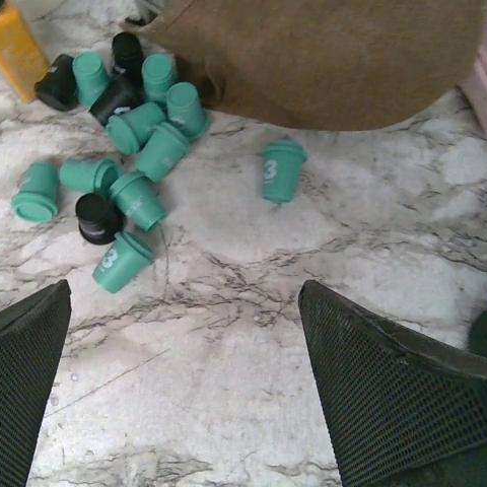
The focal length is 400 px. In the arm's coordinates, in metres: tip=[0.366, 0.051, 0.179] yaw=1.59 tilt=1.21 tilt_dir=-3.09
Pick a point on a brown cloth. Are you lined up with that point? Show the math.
Brown cloth: at (327, 65)
Going straight down, the gripper lands at: (201, 339)
Offset right in the image ≈ 0.093 m
Offset up in the image ≈ 0.177 m
Image right, in the arm's axes = (cos(yaw), sin(yaw)) = (cos(1.59), sin(1.59)) = (-0.019, 1.000)
Image up, in the arm's axes = (-sin(yaw), cos(yaw)) = (-1.000, -0.019)
Move = offset right × image right + offset up × image up = 0.093 × (-0.019, 1.000) + 0.177 × (-1.000, -0.019) = (-0.179, 0.090) m
Target = tip + move = (0.366, 0.051) + (-0.179, 0.090) = (0.187, 0.141) m
Length of the move = √((-0.179)² + 0.090²) = 0.200 m
Lined up (within 0.02 m)? 0.200 ≥ 0.02, so no
